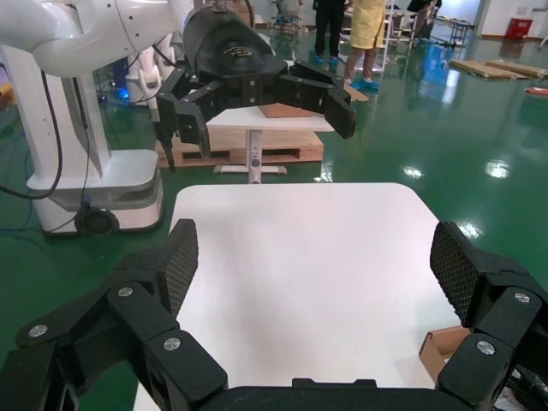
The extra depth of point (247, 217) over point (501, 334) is 0.72 m.
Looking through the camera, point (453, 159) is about 2.70 m away.
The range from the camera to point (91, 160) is 1.80 m.
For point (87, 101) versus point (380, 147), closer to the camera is point (87, 101).
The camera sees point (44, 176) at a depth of 1.55 m.
